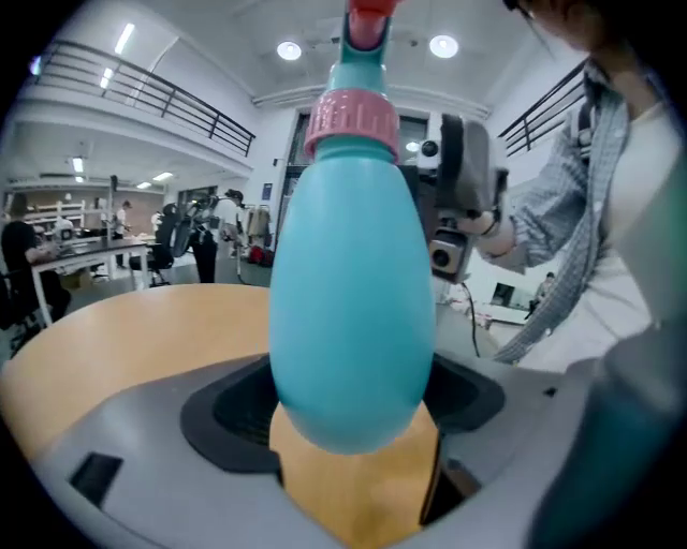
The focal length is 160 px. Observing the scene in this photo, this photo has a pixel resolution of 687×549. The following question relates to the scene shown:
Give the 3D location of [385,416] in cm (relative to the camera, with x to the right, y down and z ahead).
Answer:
(1.6, 5.7, 5.1)

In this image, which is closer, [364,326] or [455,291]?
[364,326]

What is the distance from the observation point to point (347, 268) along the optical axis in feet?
0.152

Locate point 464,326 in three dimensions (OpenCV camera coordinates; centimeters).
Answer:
(217.8, 99.1, 254.1)

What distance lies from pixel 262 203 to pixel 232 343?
4904 mm

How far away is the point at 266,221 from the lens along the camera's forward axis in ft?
13.212

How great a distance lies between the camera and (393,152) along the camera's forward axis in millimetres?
56

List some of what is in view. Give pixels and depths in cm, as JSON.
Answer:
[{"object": "pink collar", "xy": [352, 122], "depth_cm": 4.7}]

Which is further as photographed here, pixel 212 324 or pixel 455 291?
pixel 455 291

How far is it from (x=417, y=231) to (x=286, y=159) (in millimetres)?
5323

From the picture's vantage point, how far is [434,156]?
0.382 feet

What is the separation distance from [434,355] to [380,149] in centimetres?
8.9

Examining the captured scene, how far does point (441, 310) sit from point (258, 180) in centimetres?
595.2

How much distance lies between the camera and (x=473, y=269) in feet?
10.867

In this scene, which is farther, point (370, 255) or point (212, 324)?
point (212, 324)

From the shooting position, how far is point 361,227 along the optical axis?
0.047 metres

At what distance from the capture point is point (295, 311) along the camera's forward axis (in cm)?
5.0

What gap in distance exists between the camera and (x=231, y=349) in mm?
296
